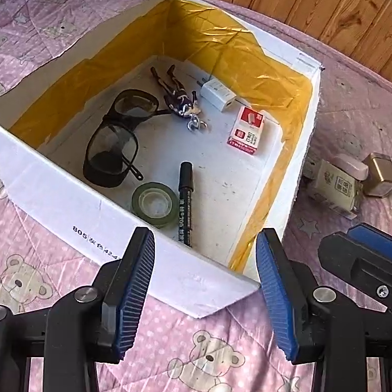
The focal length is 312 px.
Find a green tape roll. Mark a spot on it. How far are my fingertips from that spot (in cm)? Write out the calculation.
Where the fingertips would meet: at (203, 237), depth ≈ 13.1 cm
Green tape roll: at (153, 203), depth ≈ 31.3 cm
Forward = object depth - fingertip depth = 31.3 - 13.1 = 18.2 cm
Right of the fingertips ≈ -5.1 cm
Down from the fingertips ≈ 1.4 cm
Total distance = sqrt(forward^2 + right^2 + down^2) = sqrt(18.2^2 + (-5.1)^2 + 1.4^2) = 19.0 cm
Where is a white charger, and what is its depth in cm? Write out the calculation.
Pixel: (215, 95)
Opposite edges: (203, 83), (229, 104)
Size in pixels = sqrt((229 - 203)^2 + (104 - 83)^2) = 33 px
True size ≈ 4.7 cm
Depth = focal length * true size / size in pixels = 312 * 4.7 / 33 = 44.4 cm
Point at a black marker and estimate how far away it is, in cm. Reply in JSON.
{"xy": [186, 202], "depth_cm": 31.6}
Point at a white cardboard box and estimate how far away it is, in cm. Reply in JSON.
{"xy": [63, 186], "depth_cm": 18.4}
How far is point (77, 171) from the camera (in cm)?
30.9
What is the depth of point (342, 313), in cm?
6.9
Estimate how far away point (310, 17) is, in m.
0.642
